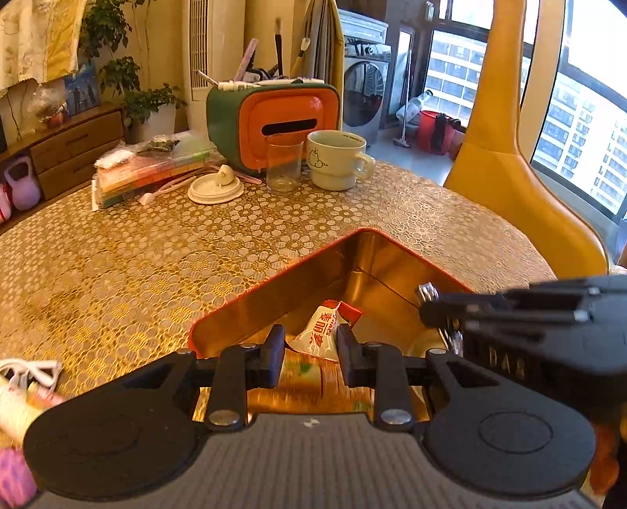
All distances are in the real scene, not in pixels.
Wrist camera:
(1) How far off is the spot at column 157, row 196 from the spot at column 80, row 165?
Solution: 1.135 m.
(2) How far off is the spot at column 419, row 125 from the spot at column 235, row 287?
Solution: 2.557 m.
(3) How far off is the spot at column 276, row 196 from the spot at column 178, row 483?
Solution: 0.402 m.
